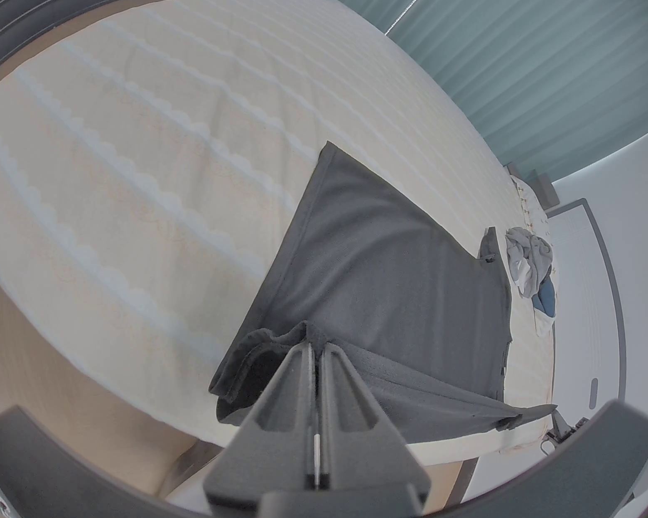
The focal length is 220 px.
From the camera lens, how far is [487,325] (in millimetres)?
379

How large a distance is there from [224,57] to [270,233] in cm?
28.3

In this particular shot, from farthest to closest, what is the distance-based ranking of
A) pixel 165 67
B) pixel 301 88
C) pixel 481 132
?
pixel 481 132 → pixel 301 88 → pixel 165 67

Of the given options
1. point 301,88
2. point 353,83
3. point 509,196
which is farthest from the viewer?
point 509,196

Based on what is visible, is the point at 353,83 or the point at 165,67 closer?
the point at 165,67

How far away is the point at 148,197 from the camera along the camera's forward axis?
142mm

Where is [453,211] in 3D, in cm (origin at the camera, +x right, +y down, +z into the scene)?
(27.6, -9.5, 41.2)

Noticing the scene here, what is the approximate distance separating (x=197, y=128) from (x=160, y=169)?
2.41 inches

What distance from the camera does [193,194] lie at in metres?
0.164

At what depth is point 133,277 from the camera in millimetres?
125

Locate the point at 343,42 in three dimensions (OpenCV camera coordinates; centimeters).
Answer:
(6.2, -59.3, 42.0)

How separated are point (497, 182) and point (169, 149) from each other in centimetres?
115.7

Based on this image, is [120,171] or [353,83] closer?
[120,171]

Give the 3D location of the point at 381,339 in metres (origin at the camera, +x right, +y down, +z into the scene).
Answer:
(0.062, 0.088, 0.227)

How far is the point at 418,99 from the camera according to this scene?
1.763 ft

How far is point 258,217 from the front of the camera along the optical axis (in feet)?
0.636

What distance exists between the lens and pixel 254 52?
0.805 feet

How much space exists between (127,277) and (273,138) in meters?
0.204

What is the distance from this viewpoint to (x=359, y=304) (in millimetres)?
223

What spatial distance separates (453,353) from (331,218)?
278 mm

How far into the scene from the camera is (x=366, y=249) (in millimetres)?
243

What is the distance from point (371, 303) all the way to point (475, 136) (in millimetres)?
1157

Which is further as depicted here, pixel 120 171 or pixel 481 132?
pixel 481 132
